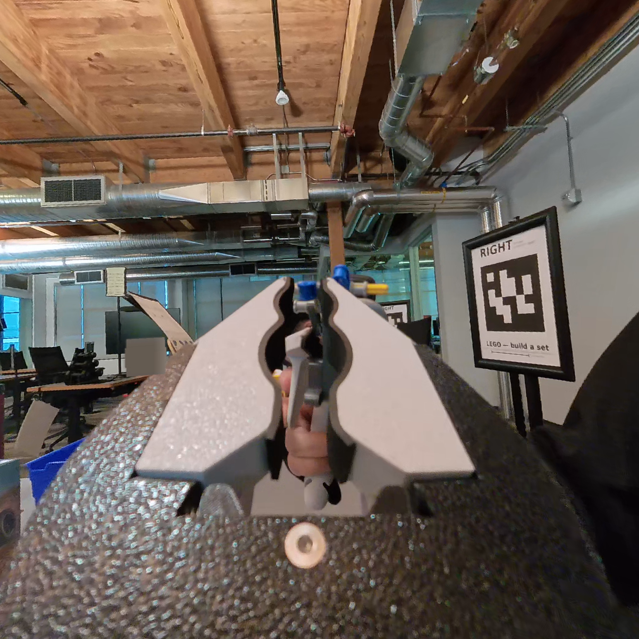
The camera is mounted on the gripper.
nearer the camera, the framed sign at <519, 294> or the grey lego assembly at <315, 375>:
grey lego assembly
pixel <302, 462> depth (from camera) (cm):
24.0
pixel <499, 451> or pixel <345, 108> farther away:
pixel <345, 108>
distance between the framed sign at <519, 294> and the grey lego assembly at <315, 375> (cm):
66.3
pixel <304, 368> observed depth (cm):
19.4
